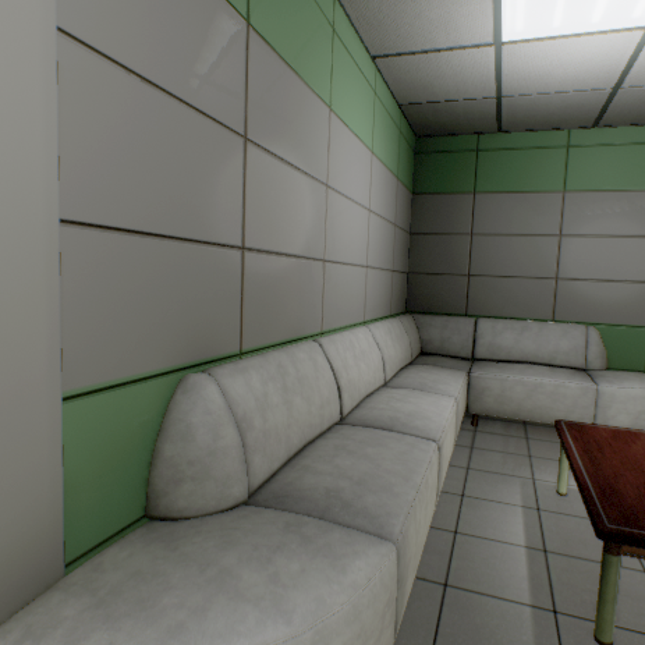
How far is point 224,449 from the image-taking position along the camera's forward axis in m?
1.67

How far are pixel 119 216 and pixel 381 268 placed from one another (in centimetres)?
320

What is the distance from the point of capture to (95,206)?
4.55 feet

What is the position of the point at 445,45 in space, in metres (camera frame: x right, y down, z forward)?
(0.94, -2.11, 3.32)

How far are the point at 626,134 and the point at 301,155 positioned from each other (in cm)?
413

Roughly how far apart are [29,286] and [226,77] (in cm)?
123

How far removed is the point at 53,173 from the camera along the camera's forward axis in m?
1.23

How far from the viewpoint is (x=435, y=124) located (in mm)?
4982

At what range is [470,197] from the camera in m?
5.29

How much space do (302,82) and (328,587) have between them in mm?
2485

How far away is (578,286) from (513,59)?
2655 mm

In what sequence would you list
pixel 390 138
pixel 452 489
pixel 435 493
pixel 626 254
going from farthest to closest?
pixel 626 254 → pixel 390 138 → pixel 452 489 → pixel 435 493

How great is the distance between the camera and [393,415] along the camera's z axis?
2.82 m

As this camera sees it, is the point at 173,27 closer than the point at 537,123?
Yes

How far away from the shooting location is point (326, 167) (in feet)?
9.73

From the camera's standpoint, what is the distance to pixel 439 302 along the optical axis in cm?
553

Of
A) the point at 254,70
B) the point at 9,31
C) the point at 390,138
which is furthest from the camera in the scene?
the point at 390,138

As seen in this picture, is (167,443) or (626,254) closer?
(167,443)

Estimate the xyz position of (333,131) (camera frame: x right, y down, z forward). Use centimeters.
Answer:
(9, -130, 303)

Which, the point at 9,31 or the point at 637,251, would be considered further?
the point at 637,251

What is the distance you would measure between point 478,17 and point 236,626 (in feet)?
11.7

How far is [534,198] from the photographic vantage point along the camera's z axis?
5.02m

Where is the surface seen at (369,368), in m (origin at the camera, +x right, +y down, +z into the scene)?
(0.37, 0.35, 3.33)
